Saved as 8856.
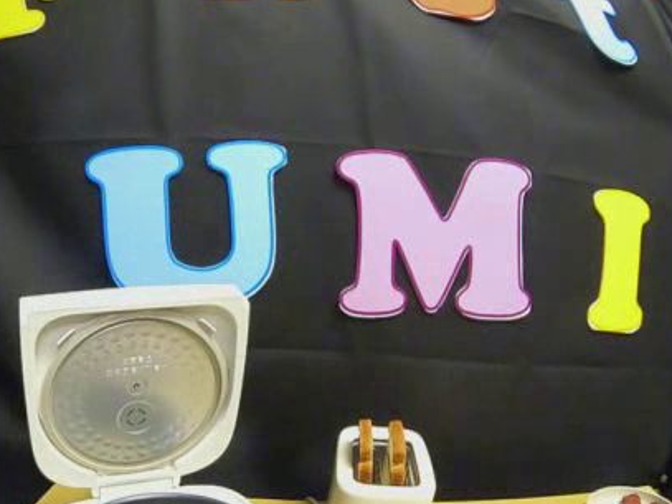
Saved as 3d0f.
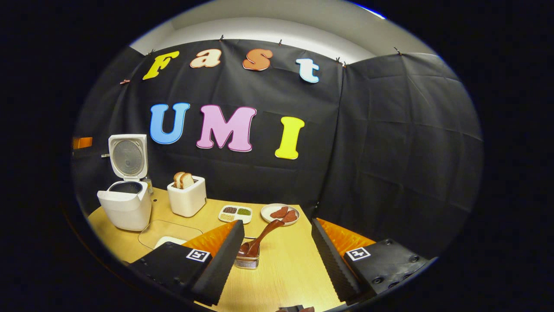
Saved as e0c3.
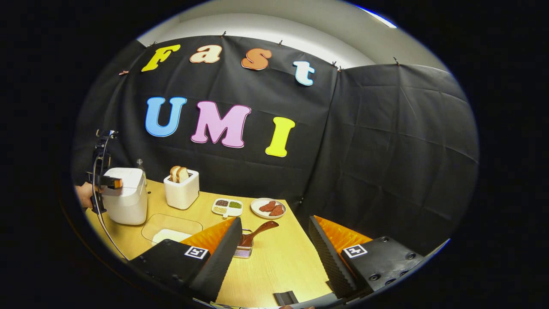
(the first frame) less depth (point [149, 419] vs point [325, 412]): Point [149, 419].
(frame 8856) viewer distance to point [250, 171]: 861 mm.
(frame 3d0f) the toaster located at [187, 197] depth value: 475 mm.
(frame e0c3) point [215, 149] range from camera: 816 mm.
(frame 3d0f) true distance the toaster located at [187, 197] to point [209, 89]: 735 mm.
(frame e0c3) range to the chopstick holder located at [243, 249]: 335 mm.
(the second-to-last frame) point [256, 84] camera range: 783 mm.
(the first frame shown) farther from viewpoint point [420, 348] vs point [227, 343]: Point [420, 348].
